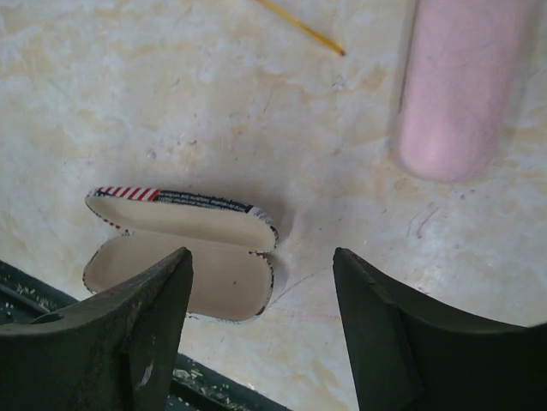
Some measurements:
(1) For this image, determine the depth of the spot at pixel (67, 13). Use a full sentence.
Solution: In camera coordinates, the spot at pixel (67, 13) has a depth of 31.1 cm.
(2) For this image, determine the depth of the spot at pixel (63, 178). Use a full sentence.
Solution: In camera coordinates, the spot at pixel (63, 178) has a depth of 32.7 cm.
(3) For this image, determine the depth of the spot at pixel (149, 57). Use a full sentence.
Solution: In camera coordinates, the spot at pixel (149, 57) has a depth of 29.4 cm.
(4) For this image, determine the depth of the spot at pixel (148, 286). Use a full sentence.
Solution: In camera coordinates, the spot at pixel (148, 286) has a depth of 9.7 cm.
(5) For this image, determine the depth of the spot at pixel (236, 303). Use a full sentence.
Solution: In camera coordinates, the spot at pixel (236, 303) has a depth of 24.7 cm.
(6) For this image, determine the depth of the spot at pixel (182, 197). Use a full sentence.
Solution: In camera coordinates, the spot at pixel (182, 197) has a depth of 23.9 cm.
